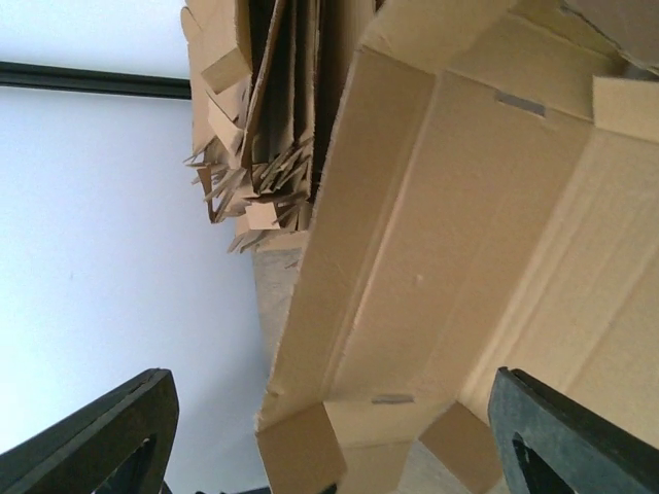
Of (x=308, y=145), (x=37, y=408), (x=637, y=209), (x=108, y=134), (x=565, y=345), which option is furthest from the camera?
(x=108, y=134)

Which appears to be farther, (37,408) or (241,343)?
(241,343)

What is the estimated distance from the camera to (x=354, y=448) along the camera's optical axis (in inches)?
10.61

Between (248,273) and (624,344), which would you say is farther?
(248,273)

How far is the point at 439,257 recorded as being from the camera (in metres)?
0.21

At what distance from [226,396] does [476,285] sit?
0.65m

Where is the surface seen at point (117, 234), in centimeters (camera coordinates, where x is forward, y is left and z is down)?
(70.9, 37.2, -2.3)

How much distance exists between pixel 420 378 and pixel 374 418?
40 mm

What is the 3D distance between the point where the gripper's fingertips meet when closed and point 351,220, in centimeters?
9.8

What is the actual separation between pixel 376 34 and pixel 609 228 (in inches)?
6.11

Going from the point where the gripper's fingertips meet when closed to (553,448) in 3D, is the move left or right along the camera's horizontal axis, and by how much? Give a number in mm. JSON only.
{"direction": "right", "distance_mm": 40}

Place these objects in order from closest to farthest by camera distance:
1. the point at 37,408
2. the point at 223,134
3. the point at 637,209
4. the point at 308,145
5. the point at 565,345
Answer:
1. the point at 637,209
2. the point at 565,345
3. the point at 308,145
4. the point at 223,134
5. the point at 37,408

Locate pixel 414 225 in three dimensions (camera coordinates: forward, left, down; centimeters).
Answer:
(19.3, -4.2, -1.0)

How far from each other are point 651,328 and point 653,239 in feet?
0.14

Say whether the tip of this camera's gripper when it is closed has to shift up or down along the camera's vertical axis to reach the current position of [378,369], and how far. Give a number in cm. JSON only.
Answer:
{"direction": "down", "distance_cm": 3.8}

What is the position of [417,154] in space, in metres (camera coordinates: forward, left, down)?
(0.176, -0.039, -0.040)

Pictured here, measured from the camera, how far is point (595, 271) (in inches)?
8.25

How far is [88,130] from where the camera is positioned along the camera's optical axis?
27.82 inches

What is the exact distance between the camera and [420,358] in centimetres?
24.4

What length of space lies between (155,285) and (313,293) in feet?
2.02

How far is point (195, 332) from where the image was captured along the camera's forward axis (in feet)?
2.45

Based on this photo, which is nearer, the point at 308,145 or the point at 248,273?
the point at 308,145

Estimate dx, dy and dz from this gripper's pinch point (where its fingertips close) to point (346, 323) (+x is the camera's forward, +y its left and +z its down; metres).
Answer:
(0.115, -0.008, 0.006)

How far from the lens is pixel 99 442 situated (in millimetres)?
68

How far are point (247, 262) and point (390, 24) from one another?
27.72 inches

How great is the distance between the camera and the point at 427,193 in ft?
0.61

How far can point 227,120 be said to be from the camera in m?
0.38
